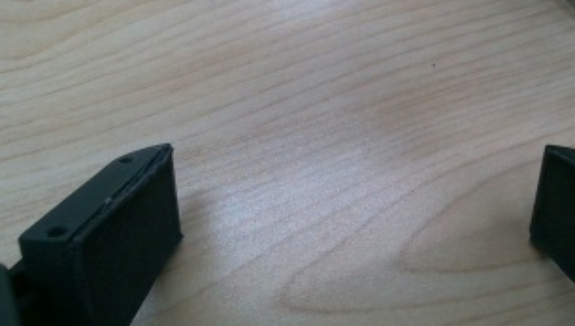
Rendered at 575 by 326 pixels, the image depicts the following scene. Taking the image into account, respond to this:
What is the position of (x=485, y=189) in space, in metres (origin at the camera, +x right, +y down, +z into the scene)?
(0.051, 0.007, 0.102)

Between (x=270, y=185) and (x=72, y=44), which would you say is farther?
(x=72, y=44)

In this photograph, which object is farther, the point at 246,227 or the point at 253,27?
the point at 253,27

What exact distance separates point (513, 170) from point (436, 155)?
0.067 ft

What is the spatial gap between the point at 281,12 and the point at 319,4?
1.3cm

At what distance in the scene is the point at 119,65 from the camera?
12.7 centimetres

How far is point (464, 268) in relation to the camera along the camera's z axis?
0.10 m

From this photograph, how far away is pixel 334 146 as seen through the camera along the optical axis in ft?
0.36

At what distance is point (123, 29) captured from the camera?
132 millimetres

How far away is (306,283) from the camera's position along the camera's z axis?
0.10m

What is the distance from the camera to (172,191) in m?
0.09

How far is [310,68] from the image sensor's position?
4.78 inches

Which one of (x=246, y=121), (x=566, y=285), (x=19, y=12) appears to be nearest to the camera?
(x=566, y=285)

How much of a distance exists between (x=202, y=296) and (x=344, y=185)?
0.04m

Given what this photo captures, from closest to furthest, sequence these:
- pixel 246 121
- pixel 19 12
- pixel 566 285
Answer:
pixel 566 285, pixel 246 121, pixel 19 12

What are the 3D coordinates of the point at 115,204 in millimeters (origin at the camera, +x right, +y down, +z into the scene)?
(-28, 7, 70)

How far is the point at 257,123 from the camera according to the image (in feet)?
0.38

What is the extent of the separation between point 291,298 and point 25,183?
0.248ft

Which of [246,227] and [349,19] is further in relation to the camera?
[349,19]

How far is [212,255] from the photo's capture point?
0.10 meters

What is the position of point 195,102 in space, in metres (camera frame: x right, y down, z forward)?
(-0.026, -0.017, 0.119)

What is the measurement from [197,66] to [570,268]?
0.350 ft
